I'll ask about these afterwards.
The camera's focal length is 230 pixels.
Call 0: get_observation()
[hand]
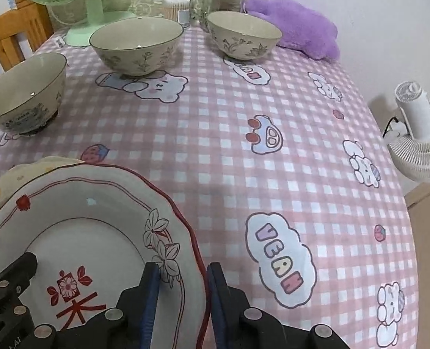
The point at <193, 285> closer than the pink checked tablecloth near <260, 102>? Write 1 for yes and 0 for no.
1

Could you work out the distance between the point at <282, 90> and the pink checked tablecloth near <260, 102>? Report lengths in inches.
2.5 inches

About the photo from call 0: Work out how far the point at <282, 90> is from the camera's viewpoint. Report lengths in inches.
13.6 inches

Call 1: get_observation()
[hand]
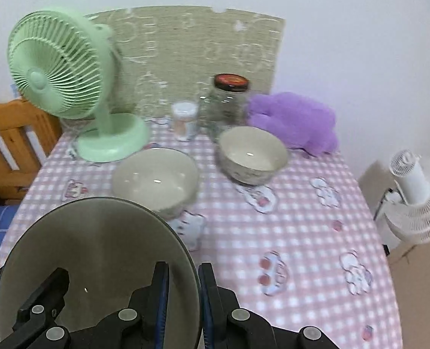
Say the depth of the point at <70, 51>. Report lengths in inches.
9.3 inches

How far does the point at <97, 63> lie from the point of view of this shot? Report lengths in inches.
10.5 inches

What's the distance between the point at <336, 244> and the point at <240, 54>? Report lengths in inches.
16.7 inches

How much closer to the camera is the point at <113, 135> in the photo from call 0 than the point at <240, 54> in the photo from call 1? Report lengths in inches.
8.9 inches

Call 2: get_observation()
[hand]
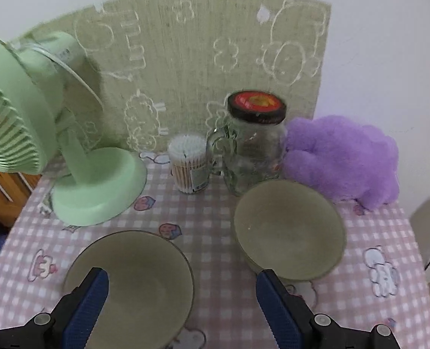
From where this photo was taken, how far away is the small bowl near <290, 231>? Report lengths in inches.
10.4 inches

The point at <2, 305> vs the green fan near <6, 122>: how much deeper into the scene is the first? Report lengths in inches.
2.1 inches

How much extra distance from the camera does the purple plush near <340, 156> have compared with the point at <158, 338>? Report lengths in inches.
6.4 inches

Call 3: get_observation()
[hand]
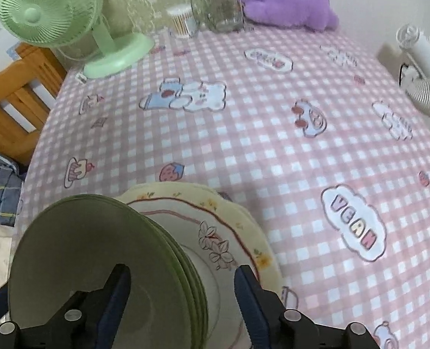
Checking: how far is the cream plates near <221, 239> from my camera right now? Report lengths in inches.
7.0 inches

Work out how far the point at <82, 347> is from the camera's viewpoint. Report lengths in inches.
2.0 inches

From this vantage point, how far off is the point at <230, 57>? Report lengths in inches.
15.4 inches

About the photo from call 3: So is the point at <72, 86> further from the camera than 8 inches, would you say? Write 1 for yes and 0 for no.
1

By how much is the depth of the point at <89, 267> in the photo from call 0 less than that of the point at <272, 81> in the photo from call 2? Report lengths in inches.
8.1 inches

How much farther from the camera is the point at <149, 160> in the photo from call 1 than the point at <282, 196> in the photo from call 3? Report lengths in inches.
4.6 inches

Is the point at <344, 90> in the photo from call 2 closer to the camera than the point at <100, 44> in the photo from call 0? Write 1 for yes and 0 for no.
0

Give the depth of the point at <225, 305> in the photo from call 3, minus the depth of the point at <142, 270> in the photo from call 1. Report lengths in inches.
1.5 inches

